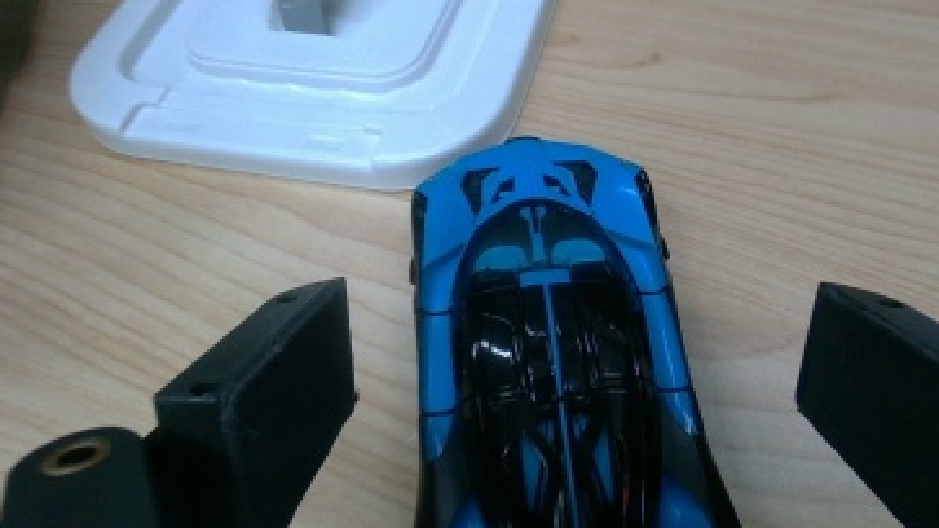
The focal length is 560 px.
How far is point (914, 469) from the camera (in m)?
0.07
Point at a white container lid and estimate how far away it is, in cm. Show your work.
Position in the image: (353, 107)
Edge pixels: (71, 81), (528, 81)
Size in pixels = 528 - 71 = 457 px
Physical size ≈ 16.7 cm
Depth = focal length × physical size / size in pixels = 560 × 16.7 / 457 = 20.5 cm
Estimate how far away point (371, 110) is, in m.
0.19
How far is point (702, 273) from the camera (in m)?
0.17
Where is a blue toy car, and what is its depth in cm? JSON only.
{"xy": [575, 500], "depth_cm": 10.8}
